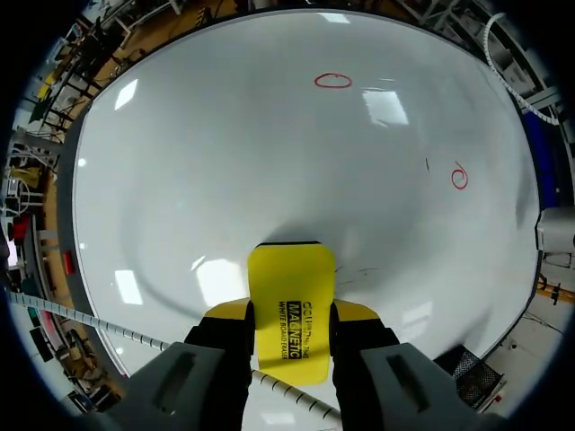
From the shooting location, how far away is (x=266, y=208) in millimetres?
132

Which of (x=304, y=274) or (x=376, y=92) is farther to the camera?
(x=376, y=92)

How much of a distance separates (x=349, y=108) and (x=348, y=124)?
0.017 m

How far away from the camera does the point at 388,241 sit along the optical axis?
0.131 m

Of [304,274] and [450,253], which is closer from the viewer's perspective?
[304,274]

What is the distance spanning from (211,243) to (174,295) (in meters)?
0.065

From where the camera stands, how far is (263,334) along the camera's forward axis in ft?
0.301

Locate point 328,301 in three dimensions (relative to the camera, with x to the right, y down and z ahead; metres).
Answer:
(0.019, 0.043, 0.093)

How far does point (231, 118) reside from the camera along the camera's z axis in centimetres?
13.2

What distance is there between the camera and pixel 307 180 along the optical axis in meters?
0.132

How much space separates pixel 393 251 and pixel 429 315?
89mm

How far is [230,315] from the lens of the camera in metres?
0.077

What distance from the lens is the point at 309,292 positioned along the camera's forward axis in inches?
3.67

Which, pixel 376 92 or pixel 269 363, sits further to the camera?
pixel 376 92

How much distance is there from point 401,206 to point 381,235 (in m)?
0.028

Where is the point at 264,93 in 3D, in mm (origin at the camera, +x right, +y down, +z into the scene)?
(-23, -105, 131)

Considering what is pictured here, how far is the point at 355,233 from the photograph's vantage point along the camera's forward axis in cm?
13.1

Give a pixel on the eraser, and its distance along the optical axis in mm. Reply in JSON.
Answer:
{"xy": [292, 304], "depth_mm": 92}
